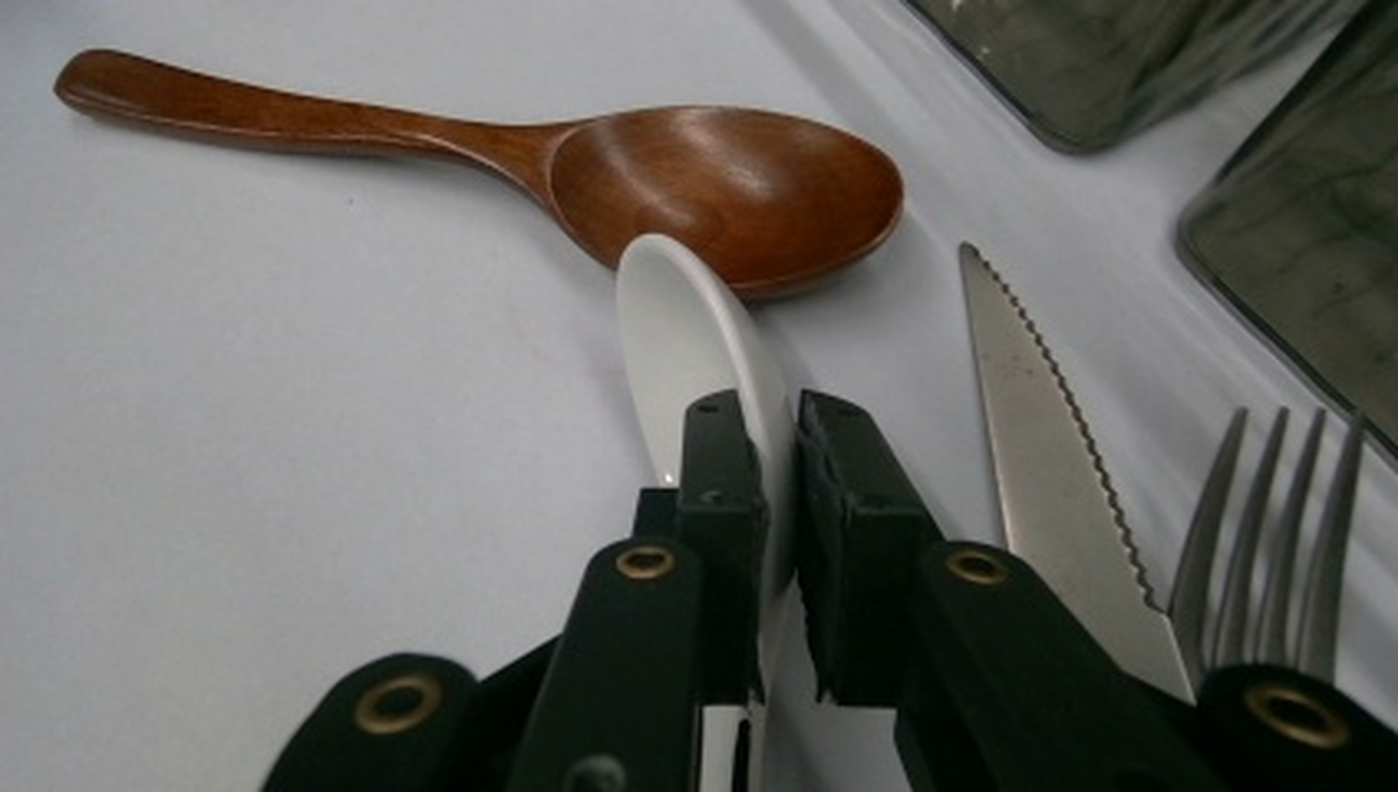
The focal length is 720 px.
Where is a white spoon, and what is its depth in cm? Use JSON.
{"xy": [684, 338], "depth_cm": 10.0}
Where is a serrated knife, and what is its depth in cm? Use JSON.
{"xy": [1030, 430], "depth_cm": 11.9}
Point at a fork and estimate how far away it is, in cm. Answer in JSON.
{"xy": [1287, 513], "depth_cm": 11.2}
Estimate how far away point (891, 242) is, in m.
0.137
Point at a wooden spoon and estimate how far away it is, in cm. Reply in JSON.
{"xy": [710, 173], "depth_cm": 12.3}
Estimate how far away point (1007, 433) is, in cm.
12.0
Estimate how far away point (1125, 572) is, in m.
0.108
